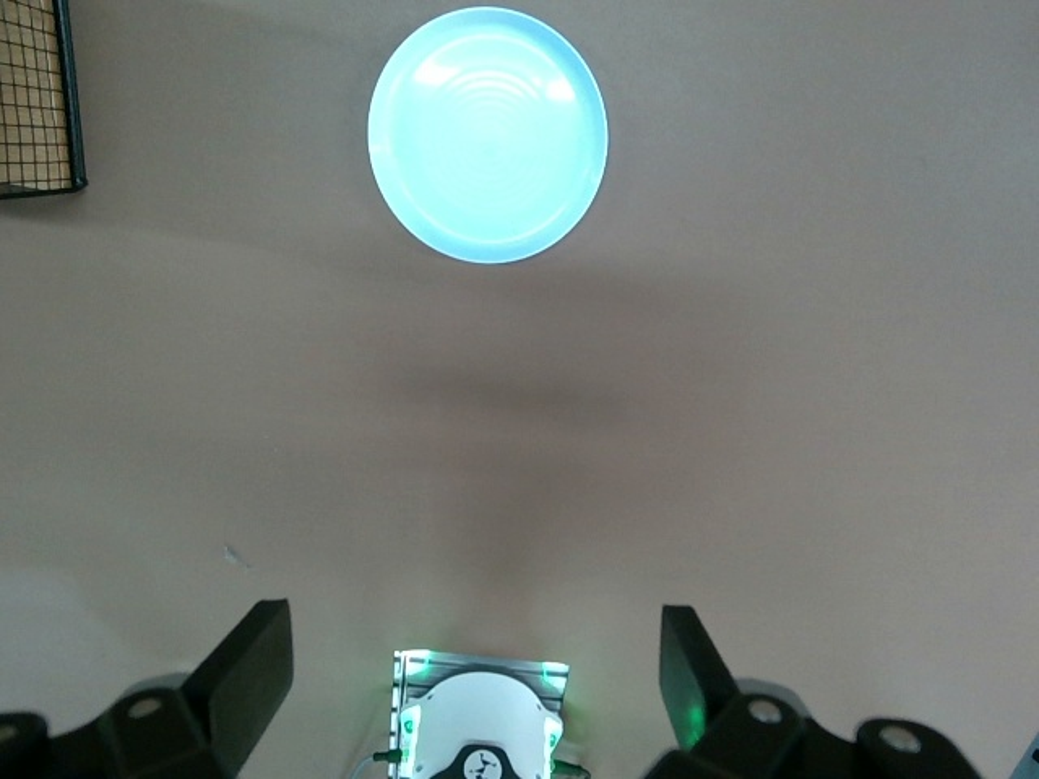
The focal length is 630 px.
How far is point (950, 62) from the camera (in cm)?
48.2
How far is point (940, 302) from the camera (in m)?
0.55
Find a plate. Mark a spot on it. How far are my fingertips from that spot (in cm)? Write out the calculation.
Where the fingertips would meet: pixel (482, 620), depth ~ 16.4 cm
Plate: pixel (489, 142), depth ~ 50.1 cm
Ahead = object depth - fingertip depth = 50.1 - 16.4 = 33.7 cm
Right of the fingertips ~ -1.7 cm
Down from the fingertips ~ -26.0 cm
Distance = sqrt(ahead**2 + right**2 + down**2) = sqrt(33.7**2 + (-1.7)**2 + (-26.0)**2) = 42.6 cm
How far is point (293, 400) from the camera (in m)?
0.58
